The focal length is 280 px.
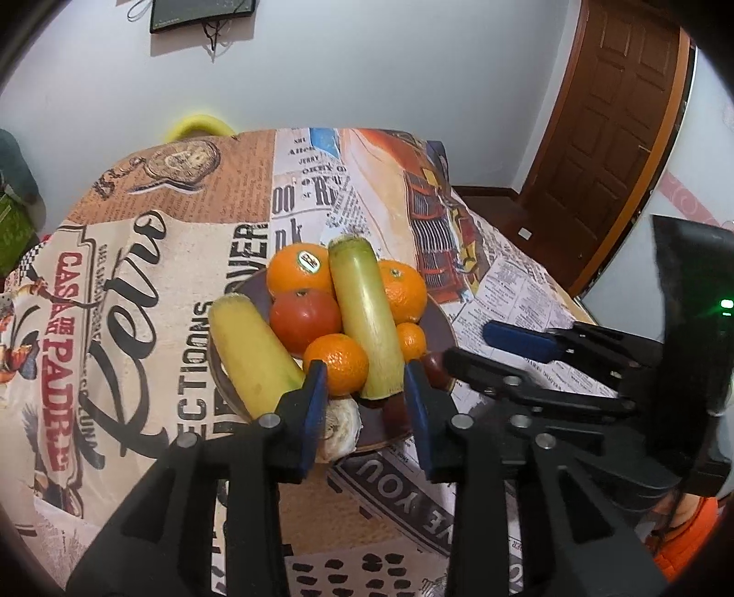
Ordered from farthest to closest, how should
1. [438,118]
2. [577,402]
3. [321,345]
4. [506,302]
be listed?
1. [438,118]
2. [506,302]
3. [321,345]
4. [577,402]

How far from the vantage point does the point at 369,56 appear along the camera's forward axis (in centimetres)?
89.4

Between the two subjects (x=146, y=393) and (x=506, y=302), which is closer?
(x=146, y=393)

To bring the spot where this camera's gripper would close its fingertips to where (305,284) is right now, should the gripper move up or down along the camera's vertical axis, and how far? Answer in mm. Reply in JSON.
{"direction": "up", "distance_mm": 44}

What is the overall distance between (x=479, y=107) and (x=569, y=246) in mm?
1121

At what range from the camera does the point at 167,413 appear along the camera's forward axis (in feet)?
0.491

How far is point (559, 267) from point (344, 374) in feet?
5.846

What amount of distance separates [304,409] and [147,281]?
0.790ft

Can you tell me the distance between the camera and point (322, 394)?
0.103m

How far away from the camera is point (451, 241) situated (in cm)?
34.1

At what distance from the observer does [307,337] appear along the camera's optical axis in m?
0.170

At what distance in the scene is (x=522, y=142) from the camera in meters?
1.607

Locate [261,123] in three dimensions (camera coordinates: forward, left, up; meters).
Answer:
(0.960, 0.447, 0.723)

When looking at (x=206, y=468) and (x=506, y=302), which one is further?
(x=506, y=302)

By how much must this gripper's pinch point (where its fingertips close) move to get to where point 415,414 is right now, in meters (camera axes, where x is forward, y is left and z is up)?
(-0.043, -0.016, -0.005)

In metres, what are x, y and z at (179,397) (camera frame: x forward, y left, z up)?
(0.160, 0.135, -0.072)

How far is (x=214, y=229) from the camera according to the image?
0.960 feet

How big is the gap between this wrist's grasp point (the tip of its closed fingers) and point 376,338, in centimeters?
4.6

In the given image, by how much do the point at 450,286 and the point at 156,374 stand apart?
28.6 cm

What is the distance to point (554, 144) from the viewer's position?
4.719ft

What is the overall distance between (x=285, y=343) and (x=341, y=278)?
0.057 metres

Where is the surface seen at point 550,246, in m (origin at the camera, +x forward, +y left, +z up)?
(1.581, -1.217, 0.330)

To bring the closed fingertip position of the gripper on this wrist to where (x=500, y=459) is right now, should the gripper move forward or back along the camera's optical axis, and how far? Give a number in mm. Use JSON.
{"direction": "back", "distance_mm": 73}

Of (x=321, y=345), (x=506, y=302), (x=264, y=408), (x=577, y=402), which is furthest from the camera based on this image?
(x=506, y=302)

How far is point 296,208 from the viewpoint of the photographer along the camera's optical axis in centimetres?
33.6

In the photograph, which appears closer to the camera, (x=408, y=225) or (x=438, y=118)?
(x=408, y=225)

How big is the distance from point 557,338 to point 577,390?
0.139 m
